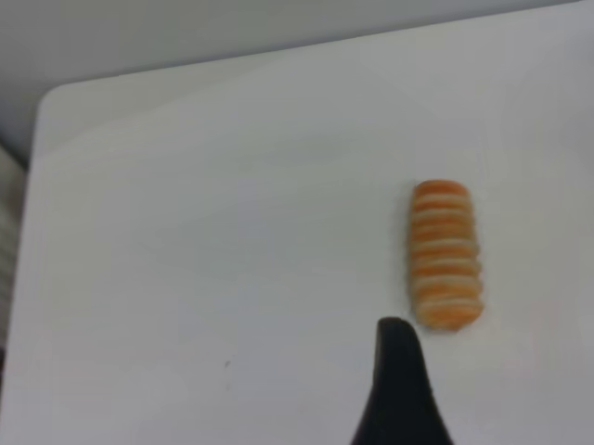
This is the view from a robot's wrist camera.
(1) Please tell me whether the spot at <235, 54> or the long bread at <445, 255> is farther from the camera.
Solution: spot at <235, 54>
